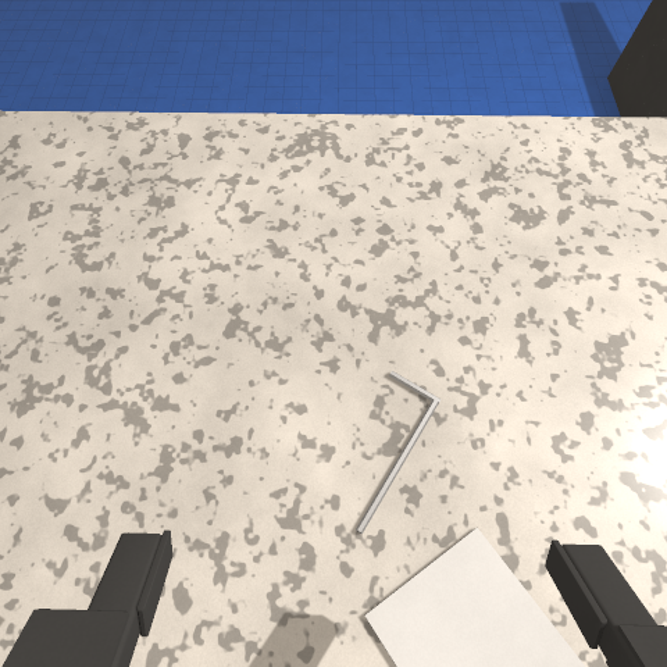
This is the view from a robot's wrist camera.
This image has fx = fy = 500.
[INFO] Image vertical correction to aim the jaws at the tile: down
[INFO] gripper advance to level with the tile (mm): 29
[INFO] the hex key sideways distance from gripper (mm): right 29
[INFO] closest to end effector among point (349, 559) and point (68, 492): point (349, 559)
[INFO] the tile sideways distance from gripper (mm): right 47
